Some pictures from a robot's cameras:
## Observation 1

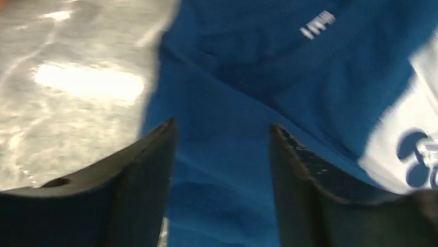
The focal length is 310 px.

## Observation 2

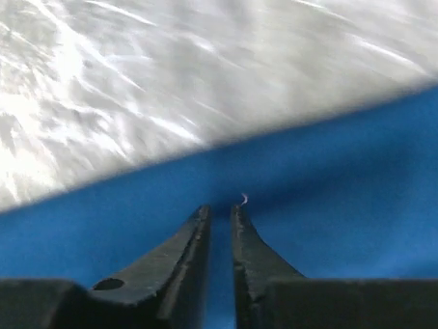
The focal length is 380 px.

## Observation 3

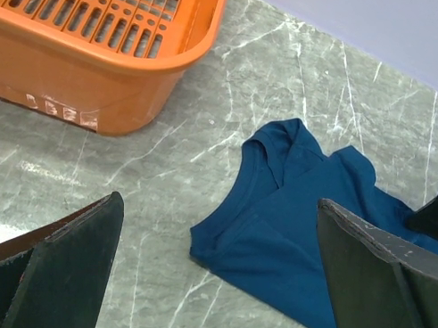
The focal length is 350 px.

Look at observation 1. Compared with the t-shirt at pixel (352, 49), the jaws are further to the left in the image.
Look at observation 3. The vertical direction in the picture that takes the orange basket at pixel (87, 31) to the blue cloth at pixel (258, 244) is down.
